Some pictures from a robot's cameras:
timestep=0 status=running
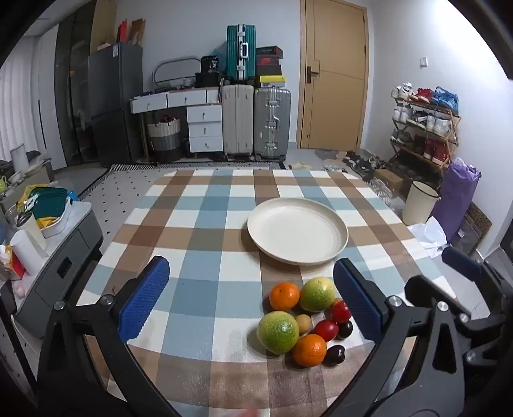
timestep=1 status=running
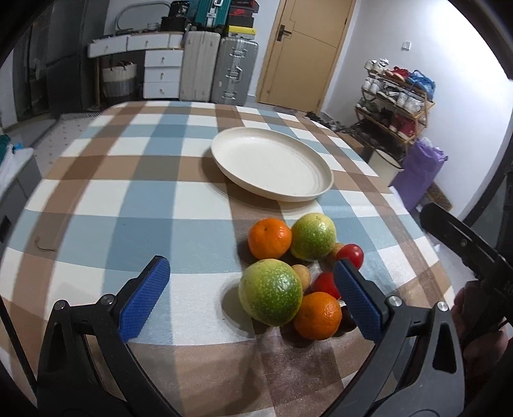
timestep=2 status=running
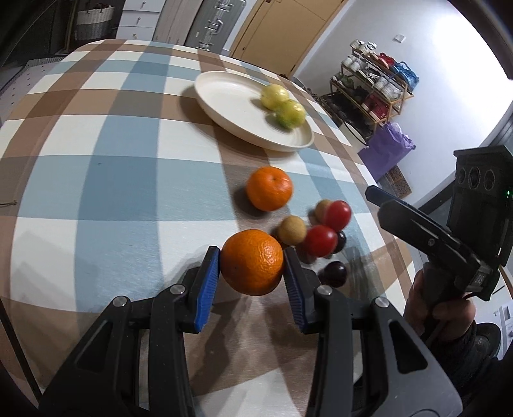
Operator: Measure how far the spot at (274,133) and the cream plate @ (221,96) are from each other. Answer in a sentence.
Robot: A string stretched from the spot at (274,133) to the cream plate @ (221,96) would measure 0.4 feet.
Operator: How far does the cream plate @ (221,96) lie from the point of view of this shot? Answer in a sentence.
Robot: The cream plate @ (221,96) appears at a camera distance of 1.1 feet.
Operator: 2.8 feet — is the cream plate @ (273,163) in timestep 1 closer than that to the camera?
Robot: yes
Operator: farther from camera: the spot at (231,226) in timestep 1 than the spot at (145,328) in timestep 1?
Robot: yes
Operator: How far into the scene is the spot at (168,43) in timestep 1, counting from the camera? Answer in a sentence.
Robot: Measured from the camera, the spot at (168,43) in timestep 1 is 4.4 feet away.
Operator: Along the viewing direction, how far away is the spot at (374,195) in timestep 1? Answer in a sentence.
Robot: The depth at the spot at (374,195) in timestep 1 is 1.4 feet.
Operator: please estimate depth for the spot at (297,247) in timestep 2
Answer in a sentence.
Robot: The depth at the spot at (297,247) in timestep 2 is 0.8 feet.
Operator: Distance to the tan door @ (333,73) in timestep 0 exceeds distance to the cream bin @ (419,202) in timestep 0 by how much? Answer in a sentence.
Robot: The extra depth of the tan door @ (333,73) in timestep 0 over the cream bin @ (419,202) in timestep 0 is 3.4 feet.
